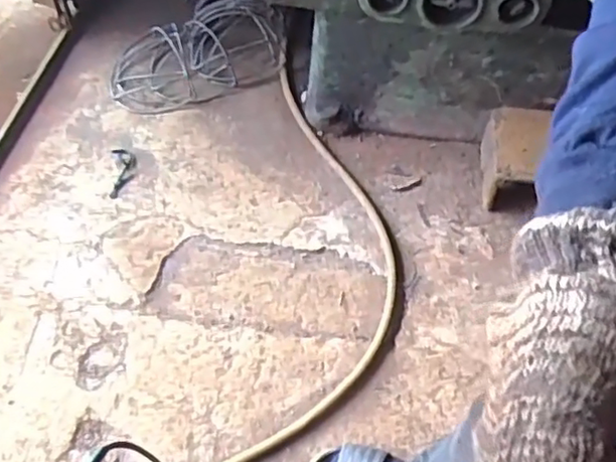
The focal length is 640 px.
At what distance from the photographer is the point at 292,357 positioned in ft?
4.167

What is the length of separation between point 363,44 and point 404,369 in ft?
2.315

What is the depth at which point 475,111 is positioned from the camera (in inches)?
58.37

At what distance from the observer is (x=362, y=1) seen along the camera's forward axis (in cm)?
118.5

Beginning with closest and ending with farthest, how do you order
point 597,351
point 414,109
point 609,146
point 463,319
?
point 597,351, point 609,146, point 463,319, point 414,109

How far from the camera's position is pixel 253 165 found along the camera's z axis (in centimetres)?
150.6

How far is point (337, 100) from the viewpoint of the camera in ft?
5.040

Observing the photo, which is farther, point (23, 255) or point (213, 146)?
point (213, 146)

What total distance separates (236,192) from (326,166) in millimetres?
224

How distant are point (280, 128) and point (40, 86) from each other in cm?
63.1

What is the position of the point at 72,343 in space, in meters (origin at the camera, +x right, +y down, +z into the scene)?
(-0.463, 0.222, 1.280)

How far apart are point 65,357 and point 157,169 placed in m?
0.472

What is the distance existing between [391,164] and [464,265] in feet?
1.013

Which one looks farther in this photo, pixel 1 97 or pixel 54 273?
pixel 1 97

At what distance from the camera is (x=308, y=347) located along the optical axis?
1280 millimetres

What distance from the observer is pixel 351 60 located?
57.43 inches

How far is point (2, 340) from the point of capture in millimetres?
1292

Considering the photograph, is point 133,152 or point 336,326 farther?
point 133,152

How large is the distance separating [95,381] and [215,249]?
1.171 ft

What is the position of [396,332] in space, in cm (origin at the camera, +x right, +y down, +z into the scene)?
(17.7, 20.4, 129.7)

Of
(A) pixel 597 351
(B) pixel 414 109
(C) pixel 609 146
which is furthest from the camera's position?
(B) pixel 414 109

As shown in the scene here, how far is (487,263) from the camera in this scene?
4.510 ft

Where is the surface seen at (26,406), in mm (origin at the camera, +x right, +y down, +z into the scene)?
(-527, 327, 1219)
